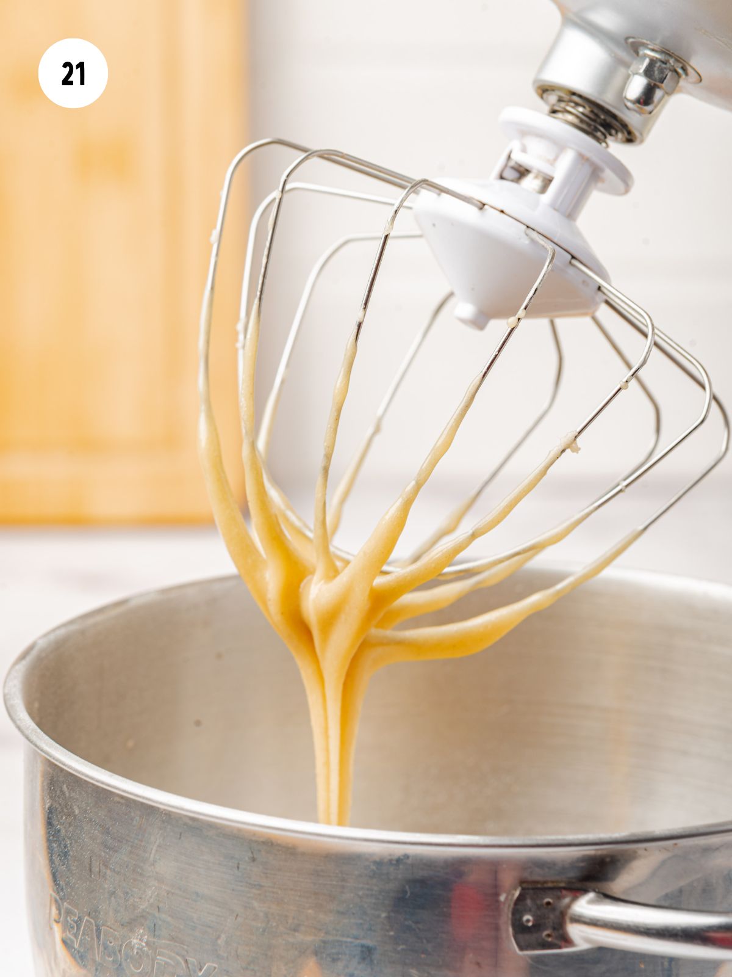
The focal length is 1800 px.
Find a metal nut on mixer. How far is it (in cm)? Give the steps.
Pixel: (654, 77)
Edges: (631, 107), (671, 54)
Apparent size = √((671 − 631)² + (107 − 54)²) = 66 px
Physical size ≈ 1.6 cm
Distance from the camera = focal length × physical size ÷ apparent size = 1800 × 1.6 ÷ 66 = 43.6 cm
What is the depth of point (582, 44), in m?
0.433
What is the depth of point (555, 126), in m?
0.432
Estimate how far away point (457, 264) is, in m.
0.445
